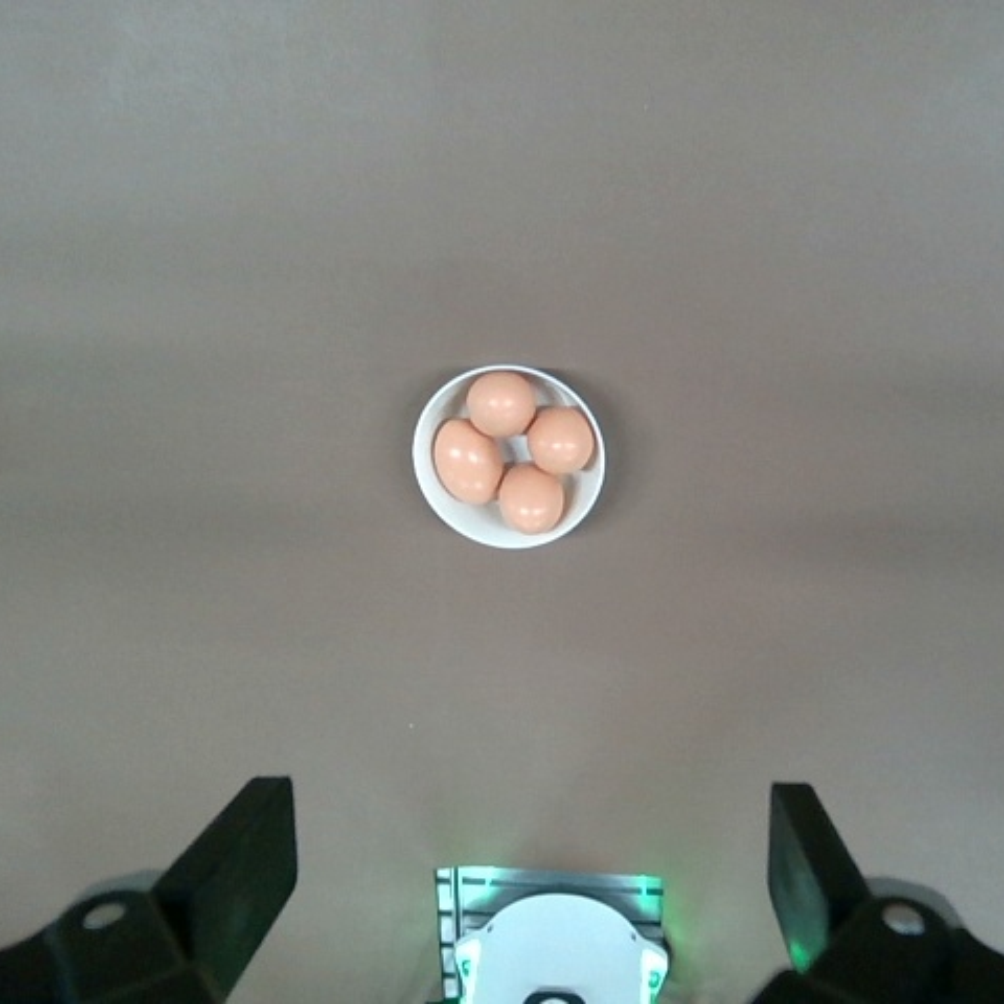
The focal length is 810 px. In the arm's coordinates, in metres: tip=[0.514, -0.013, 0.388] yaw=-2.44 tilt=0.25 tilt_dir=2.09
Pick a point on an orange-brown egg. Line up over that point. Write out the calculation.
Orange-brown egg: at (561, 434)
Going straight down, the gripper lands at: (595, 387)
Offset right in the picture ≈ -0.020 m
Offset up in the picture ≈ -0.017 m
Picture right, in the arm's axes = (cos(yaw), sin(yaw)) = (cos(-2.44), sin(-2.44)) = (-0.764, -0.645)
Picture up, in the arm's axes = (-sin(yaw), cos(yaw)) = (0.645, -0.764)
Move = offset right * picture right + offset up * picture up = -0.020 * (-0.764, -0.645) + (-0.017) * (0.645, -0.764) = (0.004, 0.026) m
New position = tip + move = (0.514, -0.013) + (0.004, 0.026) = (0.518, 0.013) m
Distance to move = sqrt(0.004^2 + 0.026^2) = 0.026 m
Lined up already (within 0.02 m)? 0.026 >= 0.02, so no
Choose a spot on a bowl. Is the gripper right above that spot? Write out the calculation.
Bowl: at (477, 523)
Going straight down, the gripper lands at: (595, 387)
Offset right in the picture ≈ -0.077 m
Offset up in the picture ≈ -0.083 m
Picture right, in the arm's axes = (cos(yaw), sin(yaw)) = (cos(-2.44), sin(-2.44)) = (-0.764, -0.645)
Picture up, in the arm's axes = (-sin(yaw), cos(yaw)) = (0.645, -0.764)
Move = offset right * picture right + offset up * picture up = -0.077 * (-0.764, -0.645) + (-0.083) * (0.645, -0.764) = (0.005, 0.113) m
New position = tip + move = (0.514, -0.013) + (0.005, 0.113) = (0.519, 0.100) m
Distance to move = sqrt(0.005^2 + 0.113^2) = 0.113 m
Lined up (within 0.02 m)? 0.113 >= 0.02, so no
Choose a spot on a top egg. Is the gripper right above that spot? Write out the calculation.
Top egg: at (500, 398)
Going straight down, the gripper lands at: (595, 387)
Offset right in the picture ≈ -0.056 m
Offset up in the picture ≈ 0.004 m
Picture right, in the arm's axes = (cos(yaw), sin(yaw)) = (cos(-2.44), sin(-2.44)) = (-0.764, -0.645)
Picture up, in the arm's axes = (-sin(yaw), cos(yaw)) = (0.645, -0.764)
Move = offset right * picture right + offset up * picture up = -0.056 * (-0.764, -0.645) + 0.004 * (0.645, -0.764) = (0.045, 0.033) m
New position = tip + move = (0.514, -0.013) + (0.045, 0.033) = (0.559, 0.020) m
Distance to move = sqrt(0.045^2 + 0.033^2) = 0.056 m
Lined up (within 0.02 m)? 0.056 >= 0.02, so no
